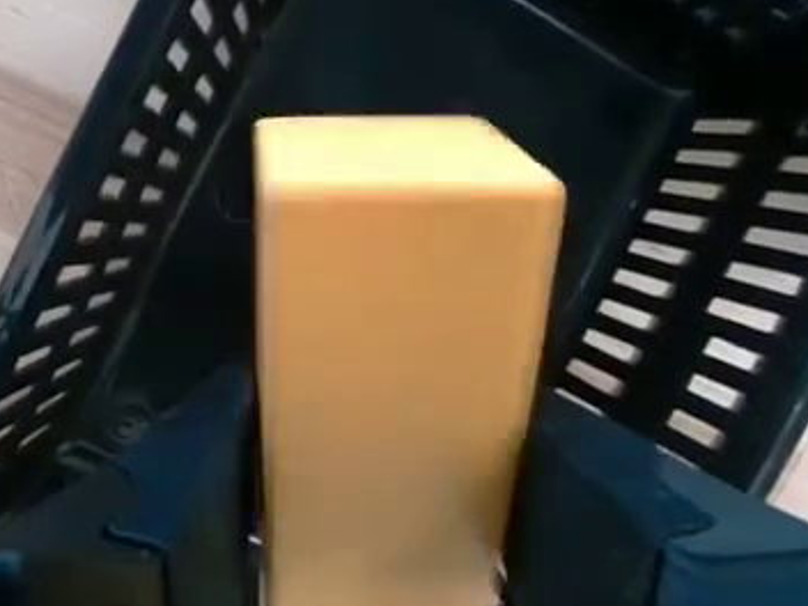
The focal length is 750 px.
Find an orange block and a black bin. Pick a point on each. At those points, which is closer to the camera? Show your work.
Orange block: at (398, 368), depth ~ 7.8 cm
Black bin: at (747, 104), depth ~ 13.8 cm
Compare the depths: 7.8 < 13.8
Closer: orange block
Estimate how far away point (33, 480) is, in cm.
14.2
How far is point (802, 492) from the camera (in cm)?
17.8
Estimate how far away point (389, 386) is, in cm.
7.9
